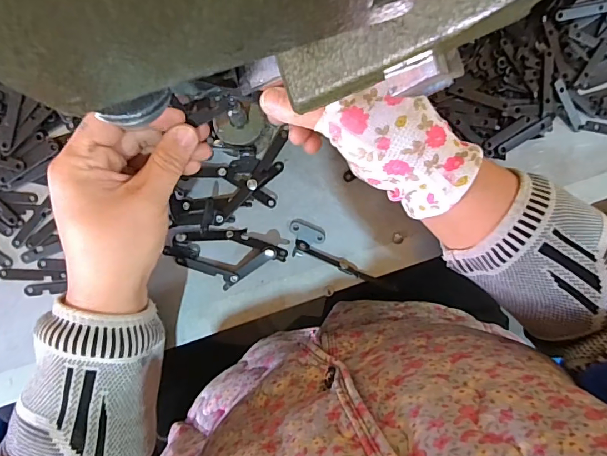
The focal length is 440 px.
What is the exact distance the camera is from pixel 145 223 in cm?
25.5

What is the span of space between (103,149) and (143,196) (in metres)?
0.036

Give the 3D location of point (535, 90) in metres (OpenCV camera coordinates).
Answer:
(0.187, -0.110, 0.351)

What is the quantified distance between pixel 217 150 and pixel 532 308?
0.259m

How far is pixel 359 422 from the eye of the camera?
263 millimetres

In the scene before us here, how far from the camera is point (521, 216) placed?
264 mm

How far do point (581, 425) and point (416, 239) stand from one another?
0.588ft

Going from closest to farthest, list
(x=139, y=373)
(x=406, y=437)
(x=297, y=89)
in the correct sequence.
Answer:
(x=297, y=89), (x=406, y=437), (x=139, y=373)

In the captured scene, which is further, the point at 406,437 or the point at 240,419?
the point at 240,419

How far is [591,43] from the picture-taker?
14.22 inches

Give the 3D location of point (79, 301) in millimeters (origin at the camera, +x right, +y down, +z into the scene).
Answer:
(-131, 43, 255)

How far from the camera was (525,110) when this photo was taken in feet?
1.167

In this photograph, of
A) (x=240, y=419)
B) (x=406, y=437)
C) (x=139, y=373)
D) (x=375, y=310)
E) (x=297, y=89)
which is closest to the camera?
(x=297, y=89)

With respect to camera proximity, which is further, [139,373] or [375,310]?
[375,310]

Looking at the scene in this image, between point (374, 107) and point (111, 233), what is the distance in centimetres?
16.4

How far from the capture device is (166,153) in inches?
10.35

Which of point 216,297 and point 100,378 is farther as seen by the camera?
point 216,297

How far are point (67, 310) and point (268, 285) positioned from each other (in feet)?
0.480

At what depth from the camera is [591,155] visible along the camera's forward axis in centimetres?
36.9

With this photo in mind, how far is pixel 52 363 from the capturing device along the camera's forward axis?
0.254 meters

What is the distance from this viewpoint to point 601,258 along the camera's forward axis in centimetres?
27.1

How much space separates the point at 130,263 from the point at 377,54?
186mm

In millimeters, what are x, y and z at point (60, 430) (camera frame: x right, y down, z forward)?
(-142, 118, 255)
